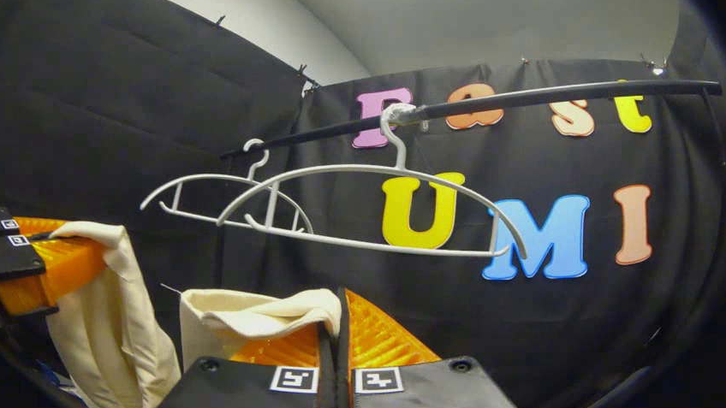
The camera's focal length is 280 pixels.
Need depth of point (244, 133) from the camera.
~42.0 inches.
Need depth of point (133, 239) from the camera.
~26.5 inches.
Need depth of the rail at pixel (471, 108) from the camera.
~10.7 inches.
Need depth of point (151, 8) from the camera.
~22.7 inches.
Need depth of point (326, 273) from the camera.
~39.3 inches.
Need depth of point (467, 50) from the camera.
~88.9 inches.
